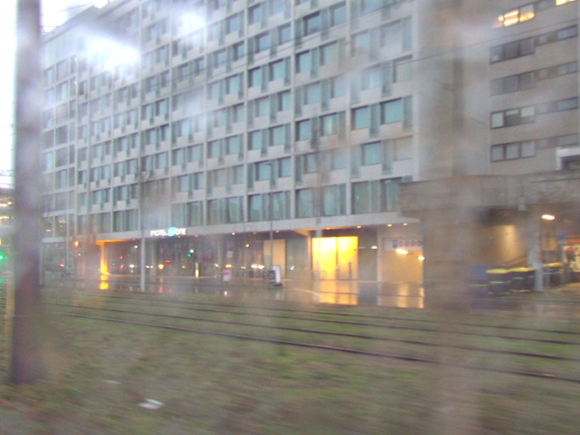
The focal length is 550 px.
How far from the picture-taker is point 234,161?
51398 millimetres

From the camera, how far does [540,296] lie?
2793 cm

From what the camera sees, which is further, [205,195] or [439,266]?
[205,195]

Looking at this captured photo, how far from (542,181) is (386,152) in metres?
11.8

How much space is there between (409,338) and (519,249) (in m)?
46.4

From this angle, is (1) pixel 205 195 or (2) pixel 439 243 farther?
(1) pixel 205 195

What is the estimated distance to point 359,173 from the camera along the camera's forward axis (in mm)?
41855

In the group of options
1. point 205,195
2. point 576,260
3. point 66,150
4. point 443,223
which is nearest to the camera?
point 576,260

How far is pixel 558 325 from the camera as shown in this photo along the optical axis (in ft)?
38.4

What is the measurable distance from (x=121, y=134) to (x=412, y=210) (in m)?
41.4

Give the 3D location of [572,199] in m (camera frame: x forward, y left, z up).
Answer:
(30.54, -15.69, 0.96)

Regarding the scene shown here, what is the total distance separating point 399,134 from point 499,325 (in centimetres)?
2939

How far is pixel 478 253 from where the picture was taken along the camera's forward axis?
44.5m

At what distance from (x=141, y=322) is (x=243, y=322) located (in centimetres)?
228

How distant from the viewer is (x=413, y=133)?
127 feet

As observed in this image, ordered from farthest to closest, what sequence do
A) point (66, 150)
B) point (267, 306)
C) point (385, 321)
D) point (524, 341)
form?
point (66, 150)
point (267, 306)
point (385, 321)
point (524, 341)

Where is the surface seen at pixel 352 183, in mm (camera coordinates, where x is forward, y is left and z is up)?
(42264, -4840, 2493)

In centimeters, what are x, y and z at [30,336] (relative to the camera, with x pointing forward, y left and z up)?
(1032, 492, -219)

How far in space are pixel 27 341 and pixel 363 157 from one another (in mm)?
34473

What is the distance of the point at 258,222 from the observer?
4946 centimetres

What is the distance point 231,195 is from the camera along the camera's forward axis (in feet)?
169

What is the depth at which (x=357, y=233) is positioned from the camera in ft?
145

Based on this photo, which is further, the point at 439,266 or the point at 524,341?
the point at 439,266
